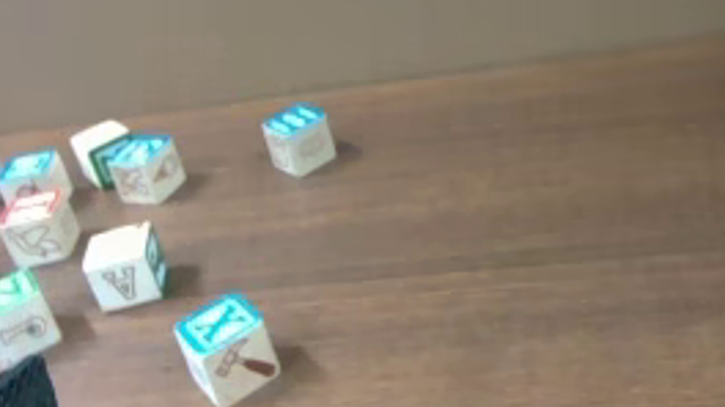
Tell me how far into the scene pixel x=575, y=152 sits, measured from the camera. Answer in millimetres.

496 millimetres, roughly.

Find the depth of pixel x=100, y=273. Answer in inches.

Estimated at 18.2 inches.

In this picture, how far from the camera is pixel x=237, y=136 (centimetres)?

It's about 61.4 centimetres away.

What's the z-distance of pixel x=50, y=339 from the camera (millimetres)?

Maybe 464 millimetres.

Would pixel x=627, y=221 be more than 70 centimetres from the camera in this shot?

no

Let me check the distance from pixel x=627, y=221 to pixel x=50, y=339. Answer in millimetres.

It's about 285 millimetres.

